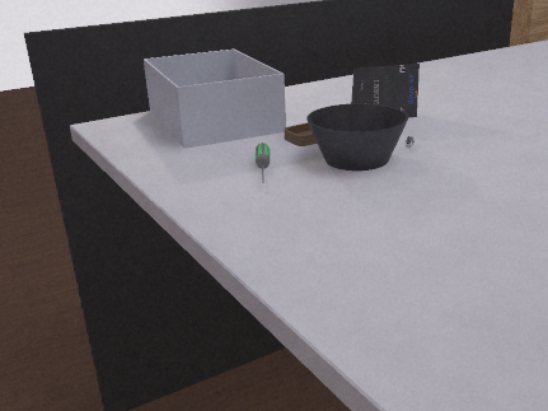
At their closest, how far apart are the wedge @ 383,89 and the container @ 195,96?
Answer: 0.12 meters
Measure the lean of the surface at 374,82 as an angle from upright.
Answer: 0 degrees
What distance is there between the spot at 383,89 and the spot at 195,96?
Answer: 0.32 meters
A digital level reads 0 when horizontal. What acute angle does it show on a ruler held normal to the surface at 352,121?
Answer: 22 degrees
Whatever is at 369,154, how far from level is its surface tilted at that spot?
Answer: 67 degrees
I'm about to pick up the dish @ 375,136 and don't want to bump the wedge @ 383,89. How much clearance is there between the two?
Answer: 0.11 meters
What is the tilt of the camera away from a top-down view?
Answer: 66 degrees
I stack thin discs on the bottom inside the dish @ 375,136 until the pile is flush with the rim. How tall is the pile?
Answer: 0.06 meters
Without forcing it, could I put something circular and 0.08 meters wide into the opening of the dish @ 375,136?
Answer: Yes
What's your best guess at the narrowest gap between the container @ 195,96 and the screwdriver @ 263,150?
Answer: 0.09 meters
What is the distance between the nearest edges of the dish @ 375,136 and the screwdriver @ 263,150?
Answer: 0.07 meters
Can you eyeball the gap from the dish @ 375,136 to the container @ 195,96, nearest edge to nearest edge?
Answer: 0.11 meters
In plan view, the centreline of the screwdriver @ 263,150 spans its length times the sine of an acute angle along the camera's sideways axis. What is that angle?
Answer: 0 degrees
